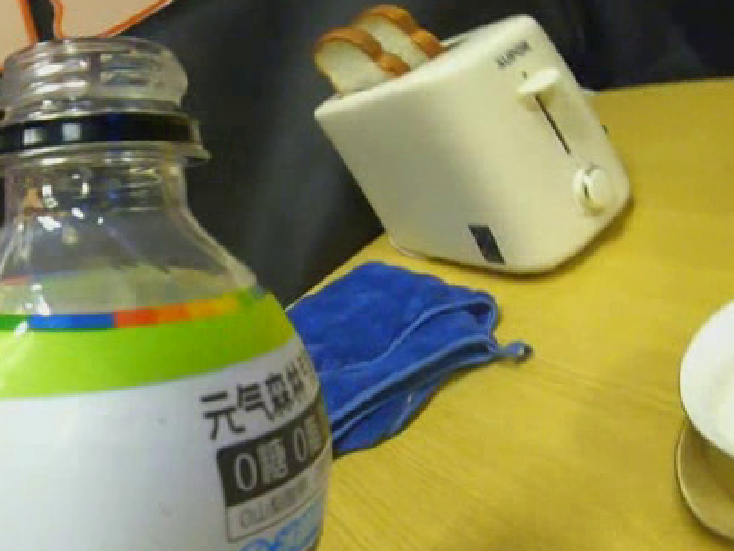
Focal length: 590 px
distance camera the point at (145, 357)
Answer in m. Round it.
0.06 metres
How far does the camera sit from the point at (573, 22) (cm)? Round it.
74 centimetres
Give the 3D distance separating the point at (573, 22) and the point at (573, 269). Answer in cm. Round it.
55 centimetres
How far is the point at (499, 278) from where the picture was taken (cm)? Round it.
45 centimetres
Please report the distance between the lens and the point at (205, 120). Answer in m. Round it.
0.57 metres
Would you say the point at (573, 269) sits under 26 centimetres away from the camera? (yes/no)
no
